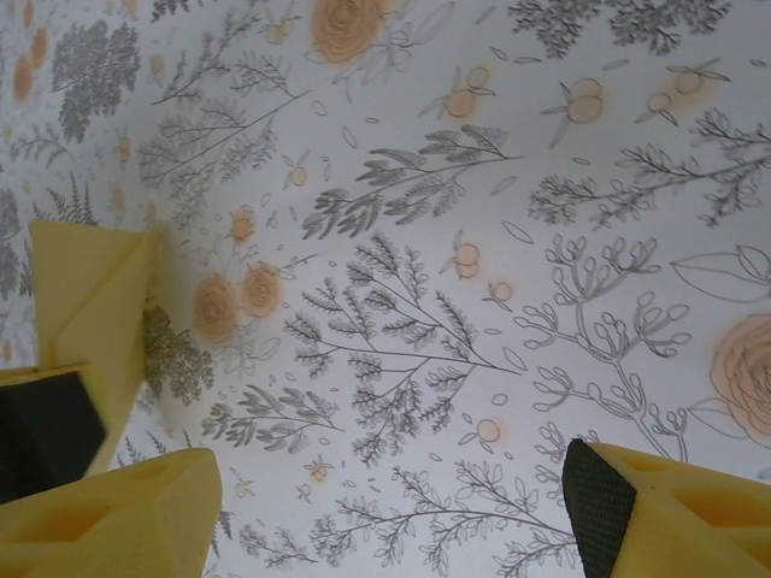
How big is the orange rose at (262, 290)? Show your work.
Real size ~ 2.9 cm
Edge pixels: (262, 263), (262, 317)
Apparent size = 317 - 263 = 54 px
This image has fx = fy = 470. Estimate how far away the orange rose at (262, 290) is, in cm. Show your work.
Depth = focal length * real size / apparent size = 470 * 2.9 / 54 = 25.2 cm
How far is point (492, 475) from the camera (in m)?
0.184
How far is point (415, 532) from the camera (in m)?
0.204
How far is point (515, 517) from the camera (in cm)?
17.9
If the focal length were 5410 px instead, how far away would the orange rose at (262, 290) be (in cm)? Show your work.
Depth = focal length * real size / apparent size = 5410 * 2.9 / 54 = 290.5 cm
